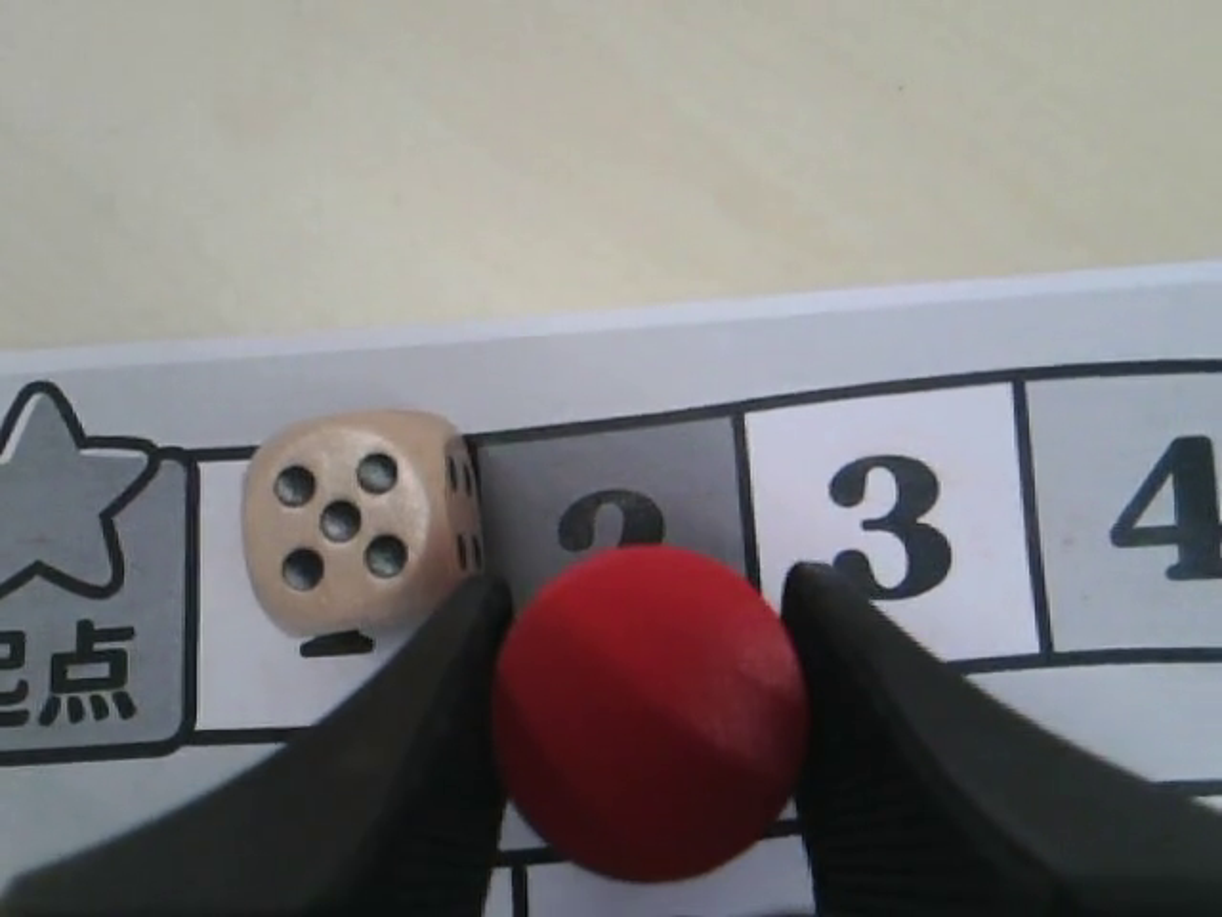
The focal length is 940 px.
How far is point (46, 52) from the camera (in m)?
0.177
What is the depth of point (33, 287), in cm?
16.9
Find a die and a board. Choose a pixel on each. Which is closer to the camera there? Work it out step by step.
Die: at (363, 535), depth ≈ 12.9 cm
Board: at (990, 447), depth ≈ 15.8 cm
Comparison: 12.9 < 15.8
Closer to the camera: die
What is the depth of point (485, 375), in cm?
16.4
